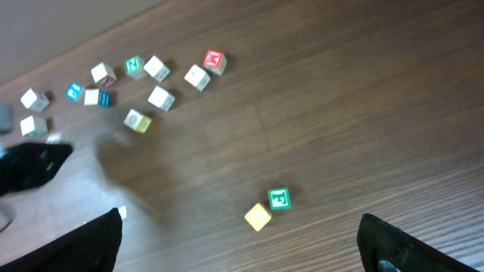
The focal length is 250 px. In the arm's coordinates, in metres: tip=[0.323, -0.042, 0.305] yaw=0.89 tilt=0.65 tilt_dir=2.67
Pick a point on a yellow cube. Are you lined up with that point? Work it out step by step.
Yellow cube: at (258, 216)
Spot straight below the gripper: (270, 196)
Offset right in the image ≈ -0.018 m
Offset up in the image ≈ -0.030 m
Image right, in the arm's axes = (cos(yaw), sin(yaw)) = (cos(0.89), sin(0.89)) = (0.629, 0.777)
Image up, in the arm's axes = (-sin(yaw), cos(yaw)) = (-0.777, 0.629)
Move = offset right × image right + offset up × image up = -0.018 × (0.629, 0.777) + (-0.030) × (-0.777, 0.629) = (0.012, -0.033) m
New position = tip + move = (0.323, -0.042) + (0.012, -0.033) = (0.335, -0.075) m
Distance to move = √(0.012² + (-0.033)²) = 0.035 m
Lined up (within 0.02 m)? 0.035 ≥ 0.02, so no
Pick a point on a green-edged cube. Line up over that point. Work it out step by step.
Green-edged cube: at (280, 199)
Spot straight below the gripper: (270, 196)
Offset right in the image ≈ 0.015 m
Offset up in the image ≈ -0.004 m
Image right, in the arm's axes = (cos(yaw), sin(yaw)) = (cos(0.89), sin(0.89)) = (0.629, 0.777)
Image up, in the arm's axes = (-sin(yaw), cos(yaw)) = (-0.777, 0.629)
Move = offset right × image right + offset up × image up = 0.015 × (0.629, 0.777) + (-0.004) × (-0.777, 0.629) = (0.013, 0.009) m
New position = tip + move = (0.323, -0.042) + (0.013, 0.009) = (0.336, -0.033) m
Distance to move = √(0.013² + 0.009²) = 0.016 m
Lined up to begin with (within 0.02 m)? 0.016 < 0.02, so yes
